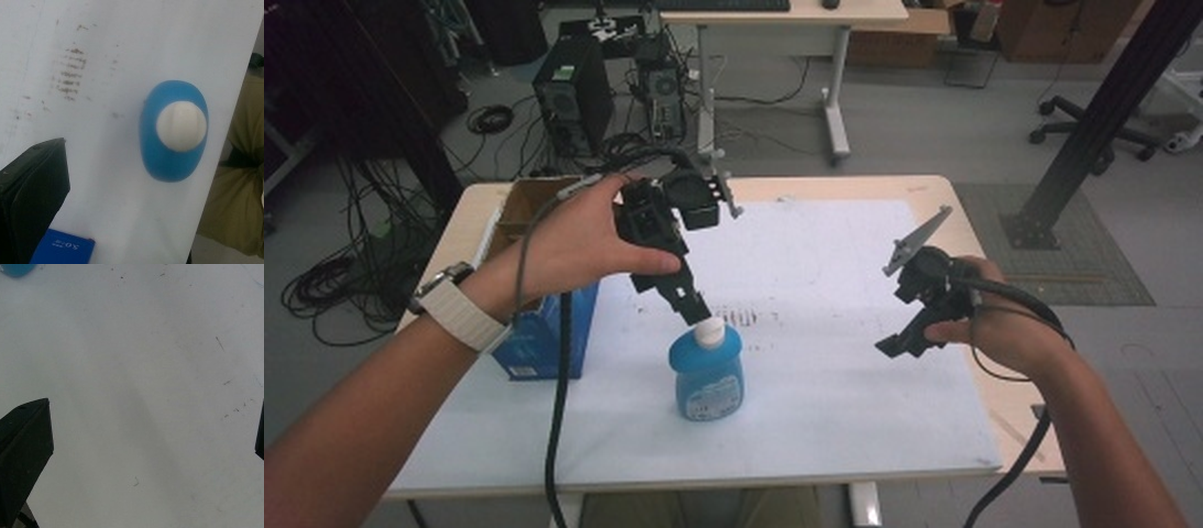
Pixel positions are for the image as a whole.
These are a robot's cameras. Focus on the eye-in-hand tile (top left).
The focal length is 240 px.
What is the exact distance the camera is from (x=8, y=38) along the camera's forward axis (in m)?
0.340

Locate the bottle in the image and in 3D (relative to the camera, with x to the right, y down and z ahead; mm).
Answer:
[174, 131], at (27, 0, 148)

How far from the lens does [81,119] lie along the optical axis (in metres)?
0.344

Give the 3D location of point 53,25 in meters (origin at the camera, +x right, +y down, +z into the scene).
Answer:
(-0.108, -0.147, 0.337)

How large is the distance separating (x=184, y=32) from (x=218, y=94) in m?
0.100

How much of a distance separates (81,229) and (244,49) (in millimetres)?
352

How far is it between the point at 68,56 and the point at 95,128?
0.106m

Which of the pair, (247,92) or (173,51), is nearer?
(173,51)

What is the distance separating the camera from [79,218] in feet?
1.158

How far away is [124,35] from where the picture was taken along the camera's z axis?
33.5 cm

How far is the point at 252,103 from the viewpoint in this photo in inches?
18.05

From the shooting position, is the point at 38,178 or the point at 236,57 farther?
the point at 236,57

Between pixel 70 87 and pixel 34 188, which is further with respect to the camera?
pixel 70 87

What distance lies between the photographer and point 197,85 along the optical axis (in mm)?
337

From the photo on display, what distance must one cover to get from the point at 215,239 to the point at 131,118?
0.339 m

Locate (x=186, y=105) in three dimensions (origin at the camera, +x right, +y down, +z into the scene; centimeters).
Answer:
(3.4, -1.7, 14.6)

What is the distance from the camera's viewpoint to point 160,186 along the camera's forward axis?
348mm

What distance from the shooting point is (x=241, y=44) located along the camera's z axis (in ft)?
1.090
